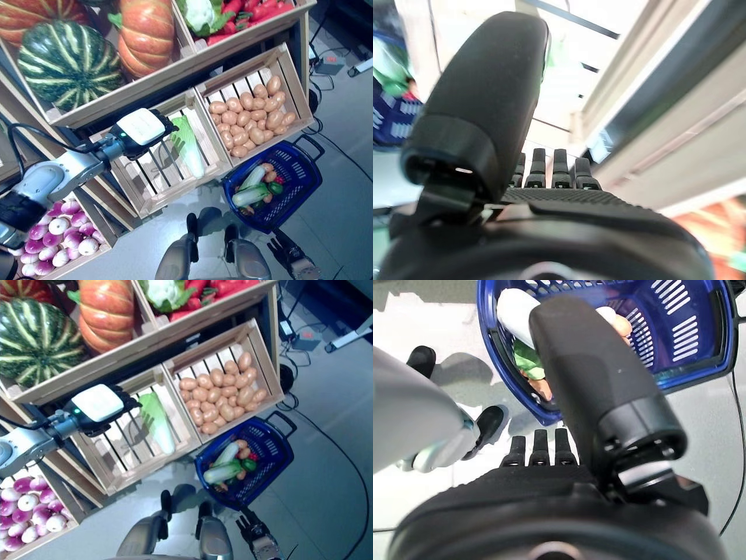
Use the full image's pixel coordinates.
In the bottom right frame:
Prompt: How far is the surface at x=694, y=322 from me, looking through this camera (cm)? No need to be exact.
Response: Approximately 38 cm.

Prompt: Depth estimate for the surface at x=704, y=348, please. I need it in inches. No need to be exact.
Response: Approximately 14 in.

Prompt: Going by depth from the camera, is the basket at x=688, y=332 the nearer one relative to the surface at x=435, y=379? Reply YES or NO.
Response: YES.

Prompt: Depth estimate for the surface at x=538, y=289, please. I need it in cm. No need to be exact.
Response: Approximately 37 cm.

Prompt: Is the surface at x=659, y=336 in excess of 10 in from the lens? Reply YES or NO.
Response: YES.

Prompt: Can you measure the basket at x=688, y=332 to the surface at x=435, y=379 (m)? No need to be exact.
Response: Approximately 0.70 m.

